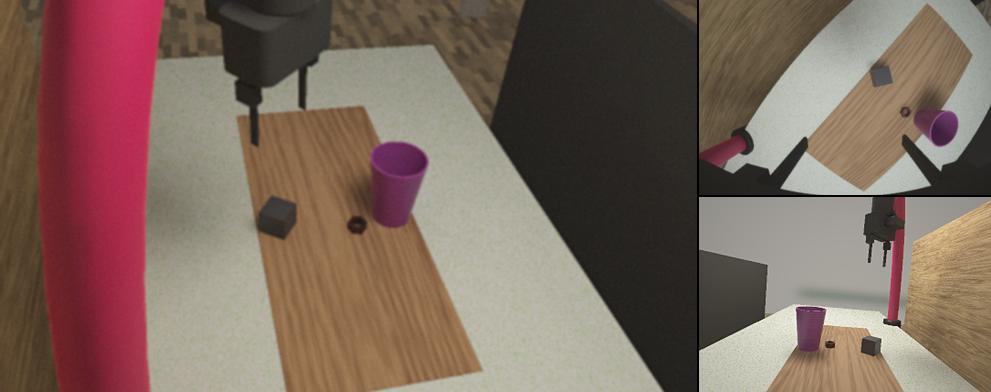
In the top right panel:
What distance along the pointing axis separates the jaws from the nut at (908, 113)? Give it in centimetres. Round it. 25 centimetres along the approach axis.
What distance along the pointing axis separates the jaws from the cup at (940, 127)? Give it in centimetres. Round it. 21 centimetres along the approach axis.
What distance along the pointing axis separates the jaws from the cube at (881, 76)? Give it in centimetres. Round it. 22 centimetres along the approach axis.
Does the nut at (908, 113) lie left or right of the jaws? Right!
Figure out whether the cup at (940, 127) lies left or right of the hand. Looks like right.
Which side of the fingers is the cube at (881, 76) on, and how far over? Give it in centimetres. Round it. Close to 6 centimetres to the right.
